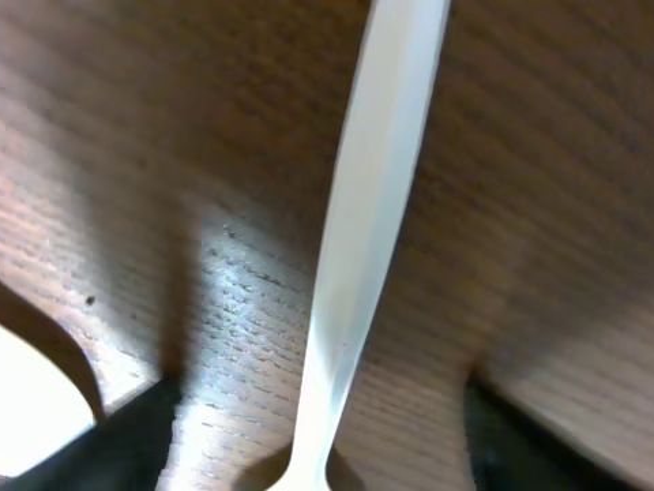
The picture puts point (74,285) at a depth of 7.8 centimeters.
As far as I can tell, point (0,389) is 9.1 centimeters from the camera.
Along the camera's viewing axis, point (631,295) is 8.3 centimeters out.
The distance between the lens and point (386,364) is 9.1 centimeters.
Measured point to point, point (433,160) and point (0,389) are 9.9 centimeters apart.
The z-distance from the camera to point (30,102) is 6.1 centimeters.
As far as I can tell, point (433,160) is 6.7 centimeters from the camera.
